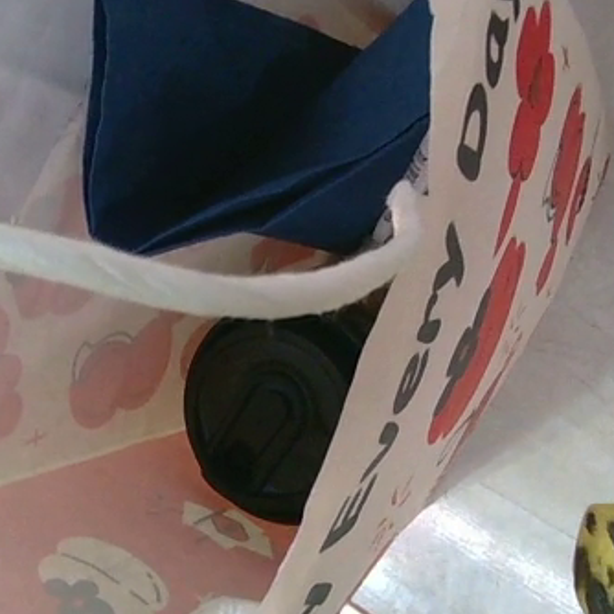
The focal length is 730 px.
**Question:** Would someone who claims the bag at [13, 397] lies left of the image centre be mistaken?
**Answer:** no

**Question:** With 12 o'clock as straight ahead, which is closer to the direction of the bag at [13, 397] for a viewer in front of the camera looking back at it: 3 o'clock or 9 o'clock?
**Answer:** 3 o'clock

